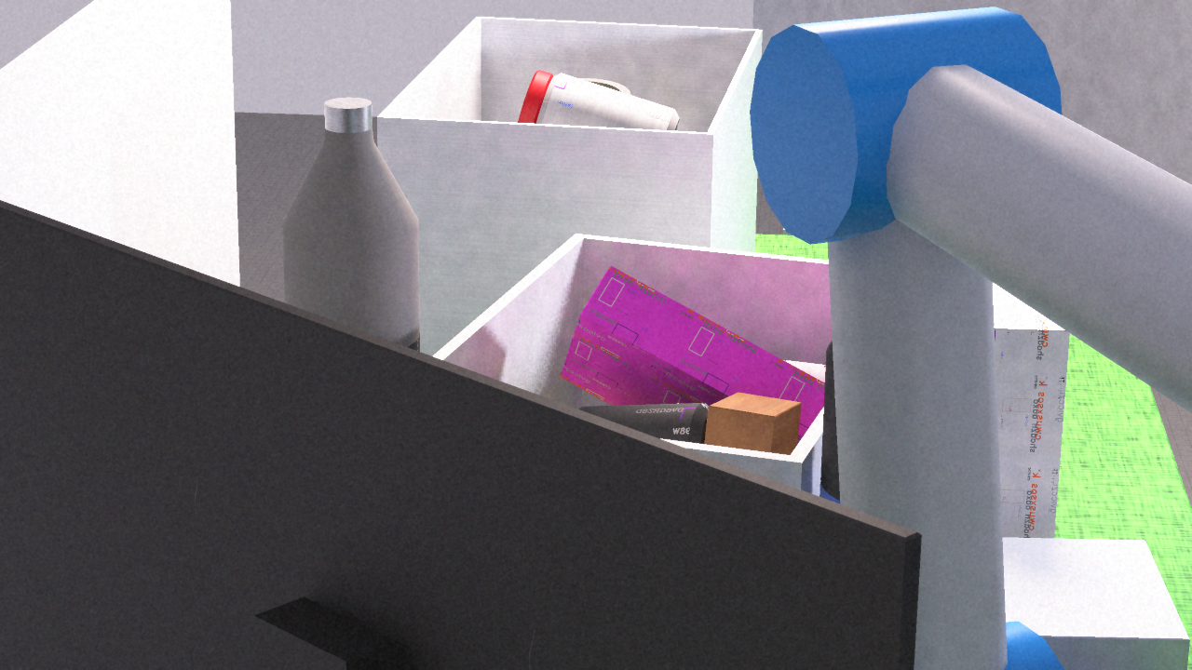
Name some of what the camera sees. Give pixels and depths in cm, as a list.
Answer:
- block (753,423): 153.8 cm

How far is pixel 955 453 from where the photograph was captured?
3.771 feet

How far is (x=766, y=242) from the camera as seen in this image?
2429mm

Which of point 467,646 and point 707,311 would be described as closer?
point 467,646

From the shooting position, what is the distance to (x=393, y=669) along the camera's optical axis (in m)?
0.970

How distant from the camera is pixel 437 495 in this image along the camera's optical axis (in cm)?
93.3

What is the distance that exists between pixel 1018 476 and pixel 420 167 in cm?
54.8

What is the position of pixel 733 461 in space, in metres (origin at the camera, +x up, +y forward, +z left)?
(-0.071, 1.452, -0.078)

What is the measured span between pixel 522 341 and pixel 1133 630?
1.493 ft

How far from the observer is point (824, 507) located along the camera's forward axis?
799 mm

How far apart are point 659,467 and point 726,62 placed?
58.39 inches

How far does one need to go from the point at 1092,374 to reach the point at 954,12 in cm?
97.5

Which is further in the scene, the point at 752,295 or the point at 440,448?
the point at 752,295

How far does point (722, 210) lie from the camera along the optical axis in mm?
2035

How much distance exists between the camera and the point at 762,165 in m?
1.177

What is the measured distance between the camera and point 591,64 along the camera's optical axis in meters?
2.318

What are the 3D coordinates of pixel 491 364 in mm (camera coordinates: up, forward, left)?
(-19, 1682, 69)

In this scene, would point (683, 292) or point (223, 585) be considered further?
point (683, 292)
